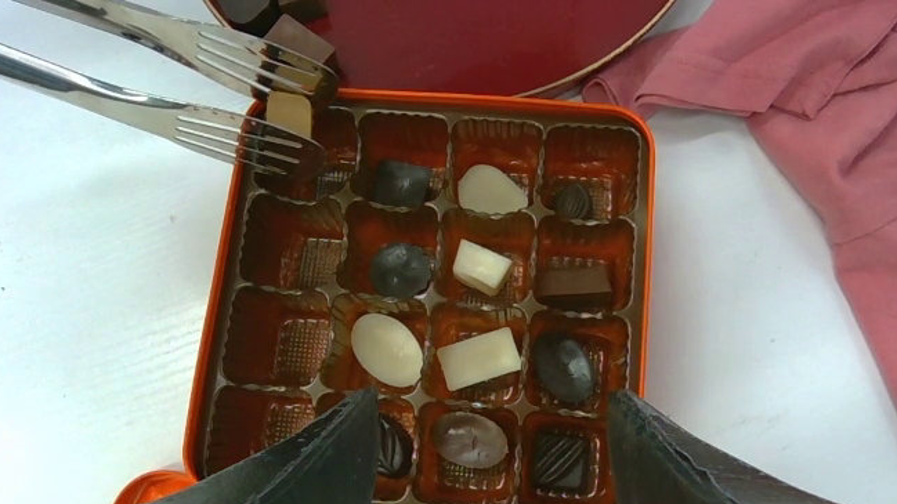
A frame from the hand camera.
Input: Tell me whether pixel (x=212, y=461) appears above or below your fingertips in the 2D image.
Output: Below.
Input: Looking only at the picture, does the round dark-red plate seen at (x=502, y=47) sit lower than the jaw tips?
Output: No.
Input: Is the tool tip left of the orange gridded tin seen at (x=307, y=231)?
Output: No.
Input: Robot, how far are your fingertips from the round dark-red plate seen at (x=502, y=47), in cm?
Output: 24.5 centimetres.
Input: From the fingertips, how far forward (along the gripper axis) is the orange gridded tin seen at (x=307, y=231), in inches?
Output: 5.7 inches.
